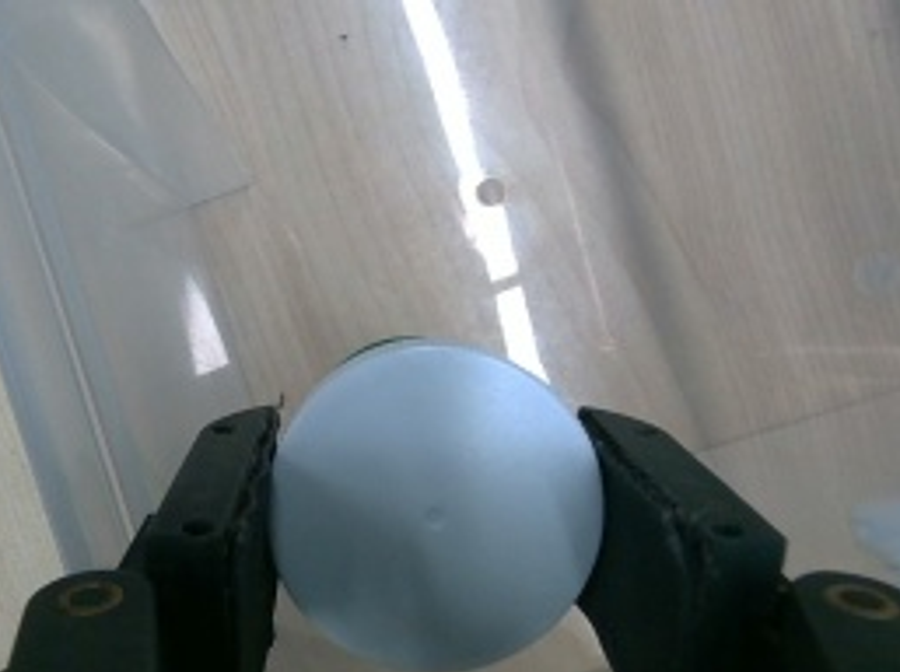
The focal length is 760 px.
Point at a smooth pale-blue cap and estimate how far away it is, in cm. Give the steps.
Location: (435, 463)
Endpoints: (274, 505), (600, 505)
Span in the image = 600 − 274 = 326 px
True span ≈ 3.8 cm
Depth = focal length × true span / span in the image = 760 × 3.8 / 326 = 8.9 cm
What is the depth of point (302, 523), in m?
0.089
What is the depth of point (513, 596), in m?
0.088
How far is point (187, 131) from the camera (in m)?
0.176
